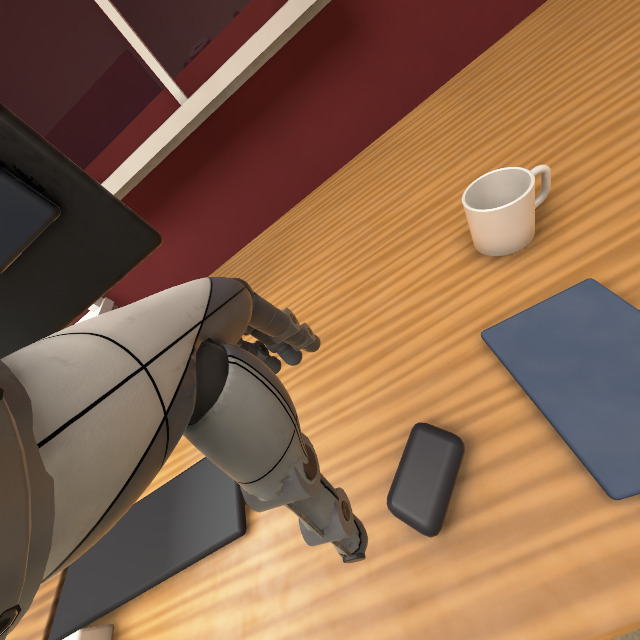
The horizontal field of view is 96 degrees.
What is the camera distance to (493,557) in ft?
0.905

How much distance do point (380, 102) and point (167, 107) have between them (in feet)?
2.758

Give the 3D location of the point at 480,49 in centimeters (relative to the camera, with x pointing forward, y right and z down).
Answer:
(120.7, 67.0, -112.8)

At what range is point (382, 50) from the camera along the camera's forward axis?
1116 millimetres

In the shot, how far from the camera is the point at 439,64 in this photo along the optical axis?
1199 millimetres

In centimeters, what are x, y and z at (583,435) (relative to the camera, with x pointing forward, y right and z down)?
(27.6, 25.2, 11.0)

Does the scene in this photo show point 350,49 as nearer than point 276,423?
No

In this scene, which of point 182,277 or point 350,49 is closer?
point 350,49

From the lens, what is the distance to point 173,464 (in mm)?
588

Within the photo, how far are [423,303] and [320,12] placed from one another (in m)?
1.175

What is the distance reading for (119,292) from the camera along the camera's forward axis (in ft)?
4.660

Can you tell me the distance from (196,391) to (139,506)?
0.656m

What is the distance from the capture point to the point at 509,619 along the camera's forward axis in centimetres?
25.1

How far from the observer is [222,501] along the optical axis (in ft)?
1.488

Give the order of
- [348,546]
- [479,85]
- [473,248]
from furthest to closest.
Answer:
[479,85]
[473,248]
[348,546]

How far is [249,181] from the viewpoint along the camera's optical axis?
4.176 ft

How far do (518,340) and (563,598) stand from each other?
0.782ft

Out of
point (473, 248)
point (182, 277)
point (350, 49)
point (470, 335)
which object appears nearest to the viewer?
point (470, 335)

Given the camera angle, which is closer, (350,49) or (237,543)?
(237,543)

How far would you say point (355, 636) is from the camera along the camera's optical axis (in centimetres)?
29.8

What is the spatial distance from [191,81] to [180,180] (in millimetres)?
341

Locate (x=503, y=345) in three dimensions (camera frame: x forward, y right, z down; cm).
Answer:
(35.8, 22.7, 3.2)

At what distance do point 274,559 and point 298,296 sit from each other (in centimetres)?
46.9
